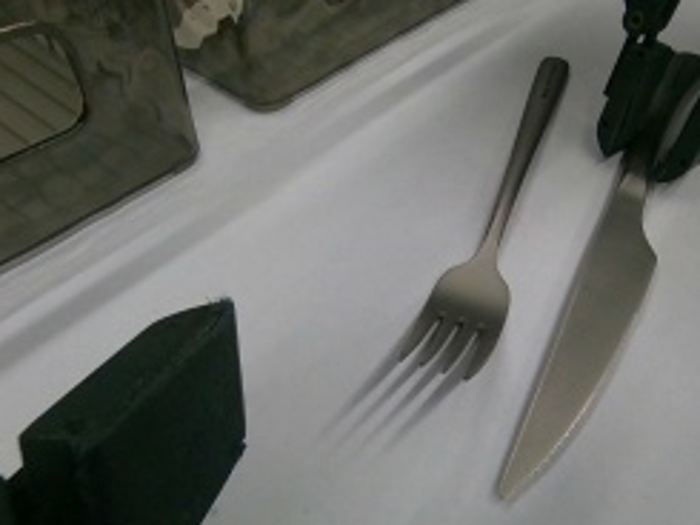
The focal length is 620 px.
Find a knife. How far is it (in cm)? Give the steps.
Position in the image: (618, 266)
Edge pixels: (577, 269), (644, 293)
Size in pixels = sqrt((644 - 577)^2 + (293 - 269)^2) = 71 px
True size: about 2.2 cm
Depth = focal length * true size / size in pixels = 620 * 2.2 / 71 = 19.2 cm
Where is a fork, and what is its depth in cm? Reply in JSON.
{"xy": [461, 318], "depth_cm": 18.4}
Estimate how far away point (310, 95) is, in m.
0.249
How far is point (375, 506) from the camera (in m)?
0.146
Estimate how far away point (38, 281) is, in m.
0.180
